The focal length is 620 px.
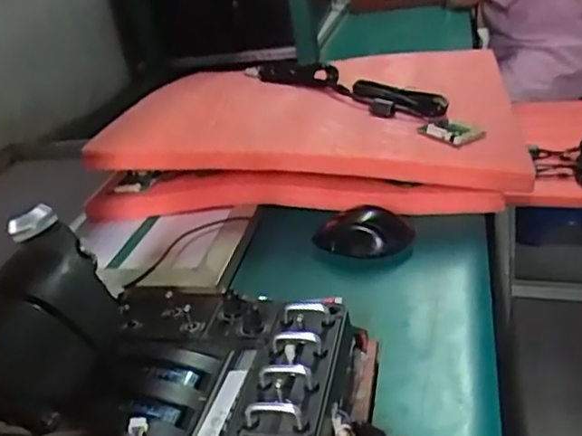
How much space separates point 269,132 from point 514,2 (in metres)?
1.125

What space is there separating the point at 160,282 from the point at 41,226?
7.05 inches

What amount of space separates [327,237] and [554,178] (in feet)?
2.457

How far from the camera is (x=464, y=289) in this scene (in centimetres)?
58.3

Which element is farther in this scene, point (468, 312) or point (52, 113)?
point (52, 113)

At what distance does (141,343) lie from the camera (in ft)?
1.437

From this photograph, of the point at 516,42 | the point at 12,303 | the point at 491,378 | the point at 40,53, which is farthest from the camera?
the point at 516,42

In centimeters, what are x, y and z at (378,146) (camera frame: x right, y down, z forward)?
(9.9, -8.0, 69.9)

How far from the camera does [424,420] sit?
17.25 inches

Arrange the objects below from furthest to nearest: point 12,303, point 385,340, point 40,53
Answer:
1. point 40,53
2. point 385,340
3. point 12,303

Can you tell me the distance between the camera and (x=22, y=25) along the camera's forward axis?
1173 mm

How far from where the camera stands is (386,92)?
0.813m

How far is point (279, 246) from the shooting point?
25.75 inches

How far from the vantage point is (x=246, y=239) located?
65.6 cm

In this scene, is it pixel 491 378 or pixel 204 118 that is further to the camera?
pixel 204 118

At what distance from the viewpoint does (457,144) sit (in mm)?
699

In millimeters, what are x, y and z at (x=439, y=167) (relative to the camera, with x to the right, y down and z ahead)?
(154, -52, 646)

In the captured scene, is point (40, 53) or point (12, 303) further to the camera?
point (40, 53)

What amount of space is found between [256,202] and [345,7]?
1238 mm

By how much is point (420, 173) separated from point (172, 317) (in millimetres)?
316

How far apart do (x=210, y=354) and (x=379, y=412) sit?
131 mm

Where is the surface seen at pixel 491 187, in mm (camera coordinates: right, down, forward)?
(213, -32, 660)

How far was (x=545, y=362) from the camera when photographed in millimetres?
1606
